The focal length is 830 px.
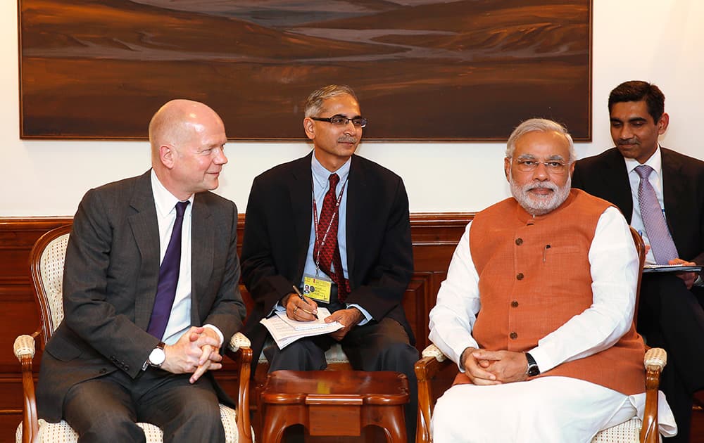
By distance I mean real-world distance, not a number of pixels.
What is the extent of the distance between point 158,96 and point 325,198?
1.10 m

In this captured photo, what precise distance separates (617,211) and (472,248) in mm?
602

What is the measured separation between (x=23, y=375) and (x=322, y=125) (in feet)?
6.08

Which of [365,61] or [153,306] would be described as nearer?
[153,306]

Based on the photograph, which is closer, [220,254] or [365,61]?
[220,254]

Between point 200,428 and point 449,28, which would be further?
point 449,28

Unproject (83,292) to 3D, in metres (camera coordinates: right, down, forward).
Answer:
(-0.98, 0.26, 3.01)

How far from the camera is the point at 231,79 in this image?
4.44 metres

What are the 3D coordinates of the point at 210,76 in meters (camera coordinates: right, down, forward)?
(-0.76, -0.78, 4.43)

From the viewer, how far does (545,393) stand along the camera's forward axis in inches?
114

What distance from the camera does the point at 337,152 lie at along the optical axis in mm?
4094

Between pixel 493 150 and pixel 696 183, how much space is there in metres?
1.08

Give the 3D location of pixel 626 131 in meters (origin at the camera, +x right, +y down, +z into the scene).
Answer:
(1.40, -0.46, 4.20)

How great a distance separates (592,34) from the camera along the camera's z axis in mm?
4590

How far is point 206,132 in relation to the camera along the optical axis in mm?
3156

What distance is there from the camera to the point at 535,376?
302 centimetres

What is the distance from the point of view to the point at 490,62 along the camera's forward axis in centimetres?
454

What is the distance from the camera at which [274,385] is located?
10.4ft

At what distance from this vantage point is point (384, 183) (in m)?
4.14

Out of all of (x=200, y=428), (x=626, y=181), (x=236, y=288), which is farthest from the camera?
(x=626, y=181)

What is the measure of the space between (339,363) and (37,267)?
1431mm

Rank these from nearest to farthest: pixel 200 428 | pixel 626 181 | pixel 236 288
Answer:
1. pixel 200 428
2. pixel 236 288
3. pixel 626 181

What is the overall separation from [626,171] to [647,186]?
133mm
